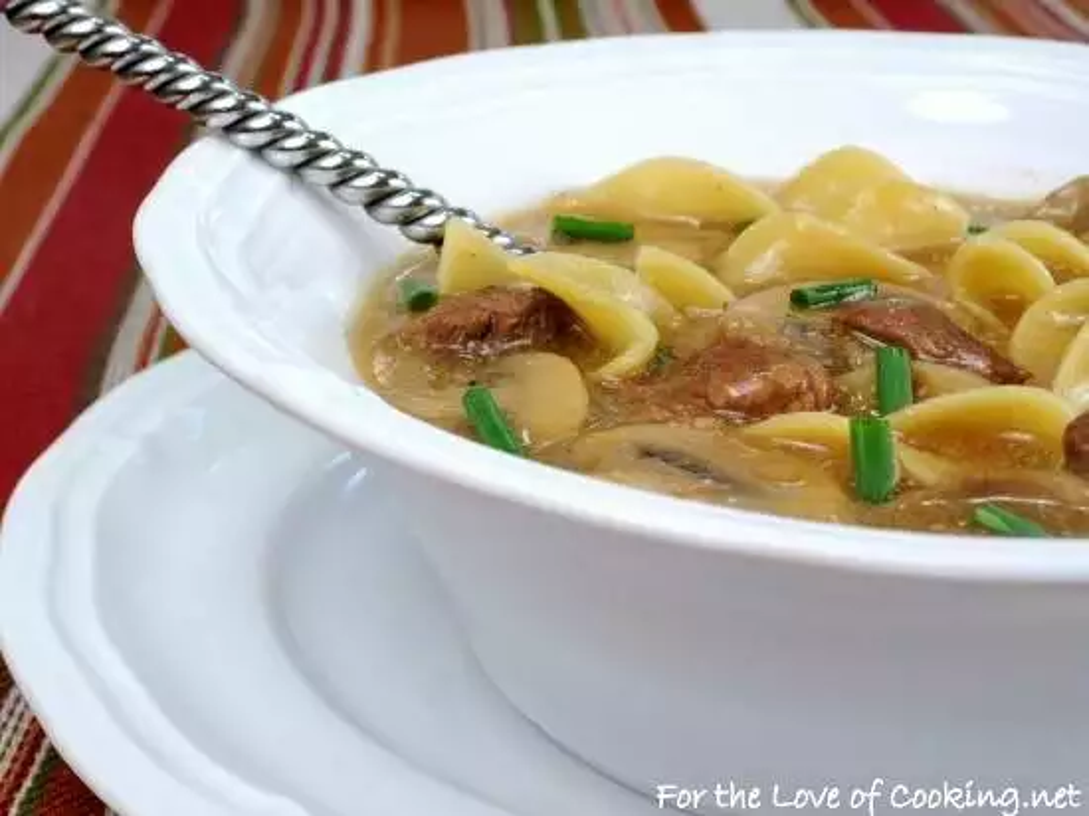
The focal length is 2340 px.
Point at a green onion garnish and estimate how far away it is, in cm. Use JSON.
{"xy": [832, 294], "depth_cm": 38.3}
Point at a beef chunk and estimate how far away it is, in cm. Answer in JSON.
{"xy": [733, 383], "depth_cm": 34.9}
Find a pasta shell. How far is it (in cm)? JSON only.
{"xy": [808, 256], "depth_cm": 40.2}
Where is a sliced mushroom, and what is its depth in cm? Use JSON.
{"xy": [711, 468], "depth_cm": 33.1}
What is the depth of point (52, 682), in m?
0.327
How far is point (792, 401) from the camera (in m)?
0.348
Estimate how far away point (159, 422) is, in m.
0.401
